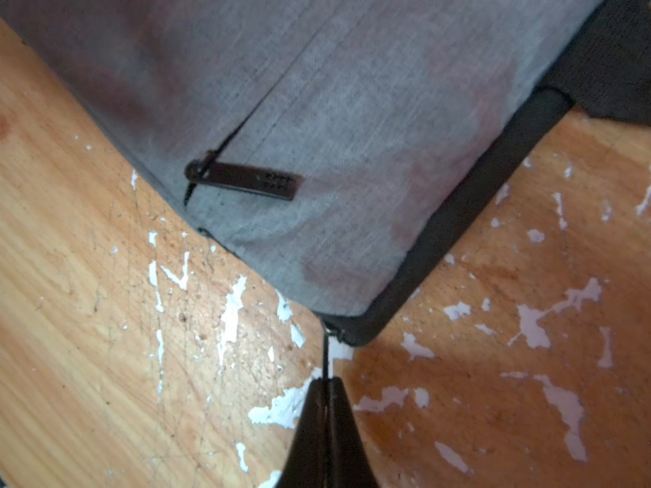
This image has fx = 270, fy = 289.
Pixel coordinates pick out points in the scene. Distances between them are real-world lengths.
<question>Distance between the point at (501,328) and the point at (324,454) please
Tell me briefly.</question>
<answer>Best guess: 8.4 cm.</answer>
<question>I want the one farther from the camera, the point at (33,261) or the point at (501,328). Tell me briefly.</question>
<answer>the point at (33,261)</answer>
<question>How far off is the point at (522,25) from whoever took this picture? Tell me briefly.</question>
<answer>Estimated at 10.7 cm.</answer>
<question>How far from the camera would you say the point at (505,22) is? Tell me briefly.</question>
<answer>10.6 cm, roughly.</answer>
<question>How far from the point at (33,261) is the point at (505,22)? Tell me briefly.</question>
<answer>Roughly 24.5 cm in a straight line.</answer>
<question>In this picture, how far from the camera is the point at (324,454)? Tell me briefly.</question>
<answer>The camera is 7.4 cm from the point at (324,454).</answer>
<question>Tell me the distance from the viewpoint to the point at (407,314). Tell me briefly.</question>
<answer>The depth is 11.6 cm.</answer>
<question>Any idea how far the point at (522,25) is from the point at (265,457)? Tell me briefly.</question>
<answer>roughly 19.7 cm</answer>
